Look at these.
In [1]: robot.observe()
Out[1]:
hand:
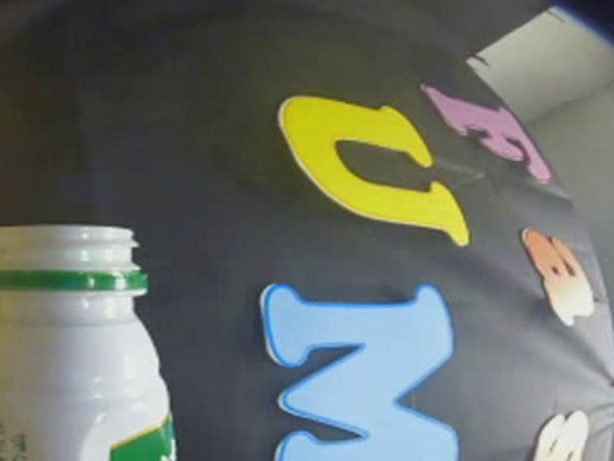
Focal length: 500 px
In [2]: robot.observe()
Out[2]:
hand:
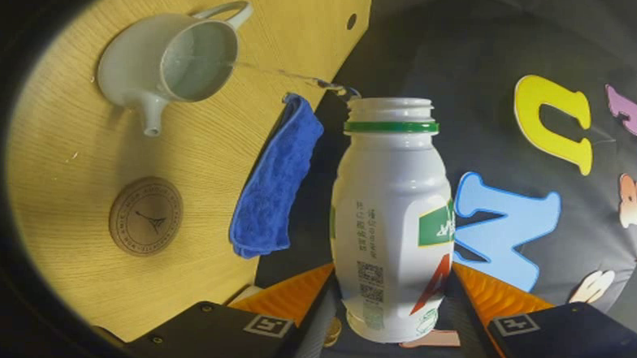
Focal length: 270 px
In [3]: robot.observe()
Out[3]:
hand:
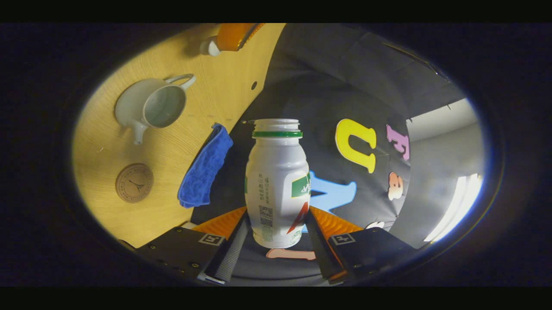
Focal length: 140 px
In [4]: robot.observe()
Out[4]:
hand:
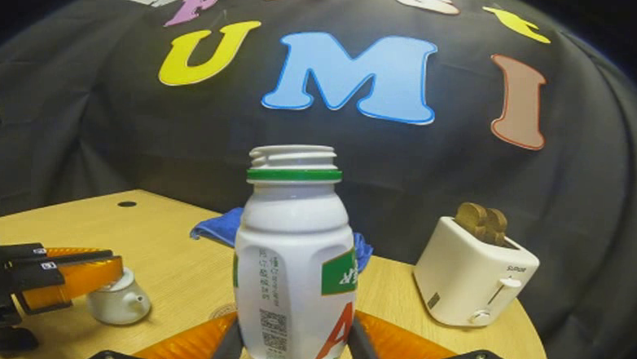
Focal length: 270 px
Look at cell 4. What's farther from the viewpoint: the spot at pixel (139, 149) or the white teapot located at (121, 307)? The spot at pixel (139, 149)
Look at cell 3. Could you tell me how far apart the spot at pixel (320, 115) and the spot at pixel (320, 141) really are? About 13.5cm
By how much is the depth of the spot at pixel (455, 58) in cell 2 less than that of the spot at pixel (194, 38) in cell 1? 33.1cm
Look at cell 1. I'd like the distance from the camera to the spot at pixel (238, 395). About 51.8cm
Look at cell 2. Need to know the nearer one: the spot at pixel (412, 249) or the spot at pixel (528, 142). The spot at pixel (412, 249)
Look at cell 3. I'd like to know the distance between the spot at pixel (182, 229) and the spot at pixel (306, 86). About 71.8cm
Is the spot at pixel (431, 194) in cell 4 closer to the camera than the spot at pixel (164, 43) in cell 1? Yes
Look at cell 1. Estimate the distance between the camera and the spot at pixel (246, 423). About 50.5cm
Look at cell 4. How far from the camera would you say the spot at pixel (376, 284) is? About 38.8cm
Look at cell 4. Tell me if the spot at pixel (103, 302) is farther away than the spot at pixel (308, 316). Yes
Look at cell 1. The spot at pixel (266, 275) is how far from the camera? About 61.1cm
